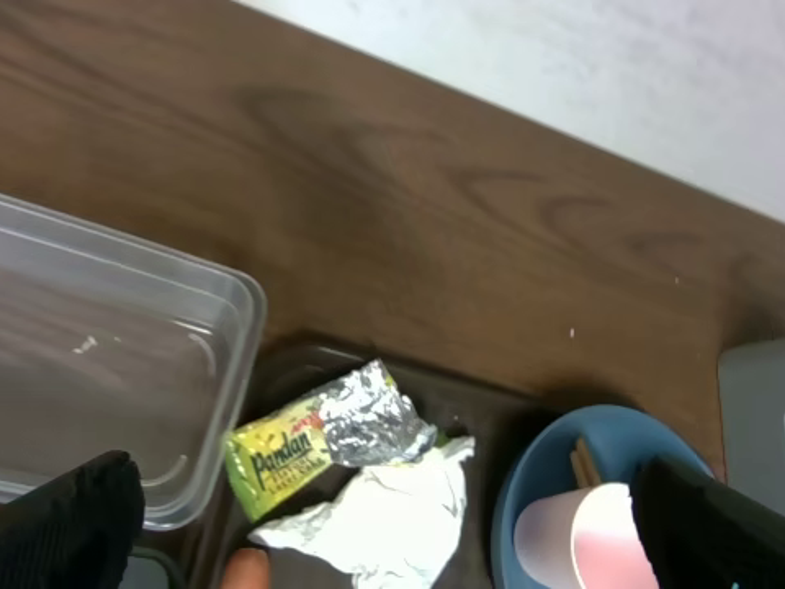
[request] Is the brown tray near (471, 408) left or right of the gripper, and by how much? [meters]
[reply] right 0.065
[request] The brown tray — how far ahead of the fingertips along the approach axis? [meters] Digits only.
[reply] 0.259
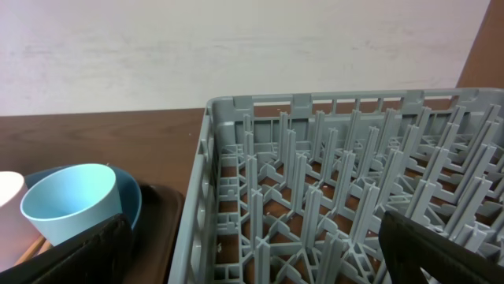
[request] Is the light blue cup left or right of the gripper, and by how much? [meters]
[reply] left 0.189
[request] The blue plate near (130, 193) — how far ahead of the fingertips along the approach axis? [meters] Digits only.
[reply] 0.174
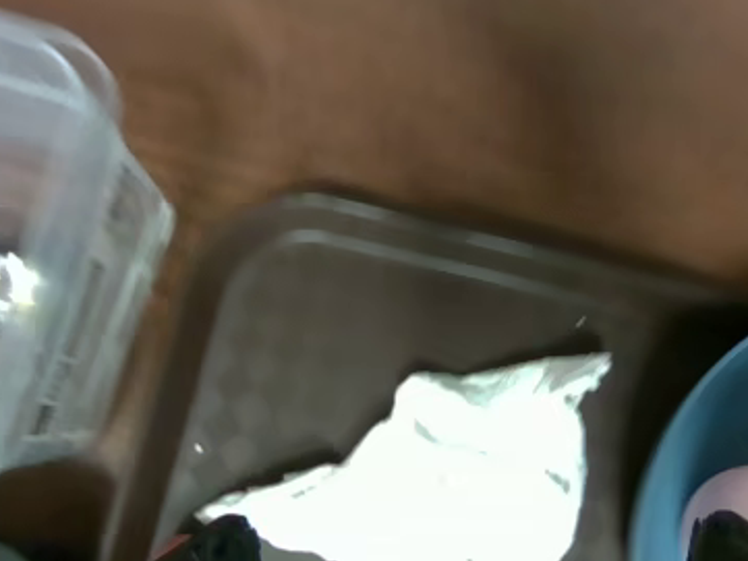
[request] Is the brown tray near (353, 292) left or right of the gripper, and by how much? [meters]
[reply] left 0.048
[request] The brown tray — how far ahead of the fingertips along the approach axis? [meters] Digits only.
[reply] 0.179
